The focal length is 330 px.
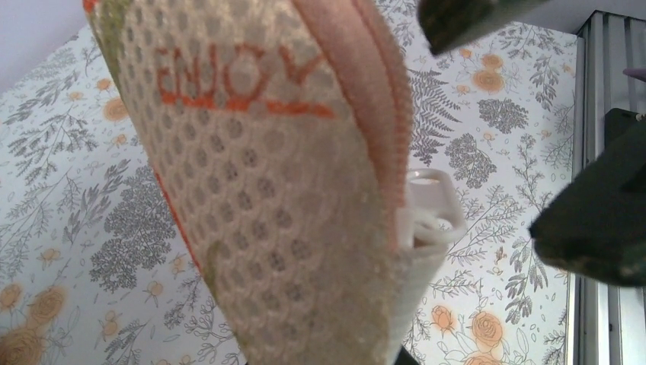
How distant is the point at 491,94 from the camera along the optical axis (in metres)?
0.43

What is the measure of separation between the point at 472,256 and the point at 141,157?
380 mm

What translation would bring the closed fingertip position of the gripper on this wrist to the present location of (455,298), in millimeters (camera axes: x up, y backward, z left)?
(-75, -210, -121)

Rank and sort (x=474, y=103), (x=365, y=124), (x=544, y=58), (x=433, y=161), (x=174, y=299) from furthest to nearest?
(x=544, y=58) → (x=474, y=103) → (x=433, y=161) → (x=174, y=299) → (x=365, y=124)

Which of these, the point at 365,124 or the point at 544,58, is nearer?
the point at 365,124

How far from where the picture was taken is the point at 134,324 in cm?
29.4

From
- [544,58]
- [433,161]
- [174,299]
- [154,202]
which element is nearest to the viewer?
[174,299]

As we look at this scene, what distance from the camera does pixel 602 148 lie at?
385 mm

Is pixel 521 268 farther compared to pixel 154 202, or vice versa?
pixel 154 202

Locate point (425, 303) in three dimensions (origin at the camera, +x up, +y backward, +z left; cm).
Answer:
(-11.2, -30.4, -9.3)

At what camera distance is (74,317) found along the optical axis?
0.975 ft

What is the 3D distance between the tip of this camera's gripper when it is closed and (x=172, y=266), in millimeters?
274

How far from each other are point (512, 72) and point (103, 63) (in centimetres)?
57.1

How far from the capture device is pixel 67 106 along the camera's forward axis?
0.42 m

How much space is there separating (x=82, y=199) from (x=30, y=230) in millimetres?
54

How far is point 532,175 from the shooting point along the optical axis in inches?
14.59

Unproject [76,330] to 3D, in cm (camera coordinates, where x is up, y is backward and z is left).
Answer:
(-13.3, -29.1, 22.2)

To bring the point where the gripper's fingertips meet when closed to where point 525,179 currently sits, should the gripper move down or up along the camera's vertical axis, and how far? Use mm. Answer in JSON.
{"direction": "up", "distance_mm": 36}

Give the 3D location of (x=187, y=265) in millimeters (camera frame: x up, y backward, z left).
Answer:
(-82, -320, 134)

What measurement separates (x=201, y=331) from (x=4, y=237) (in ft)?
0.77

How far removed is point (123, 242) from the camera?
0.33 meters

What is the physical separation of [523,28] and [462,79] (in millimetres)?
160

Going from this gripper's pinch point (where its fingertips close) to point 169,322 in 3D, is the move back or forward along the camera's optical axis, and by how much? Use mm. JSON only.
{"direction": "forward", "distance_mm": 200}

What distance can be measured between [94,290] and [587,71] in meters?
0.65

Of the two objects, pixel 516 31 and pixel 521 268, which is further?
pixel 516 31

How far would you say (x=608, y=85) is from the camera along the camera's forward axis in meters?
0.44

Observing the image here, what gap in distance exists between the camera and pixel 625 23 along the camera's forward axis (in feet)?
1.64
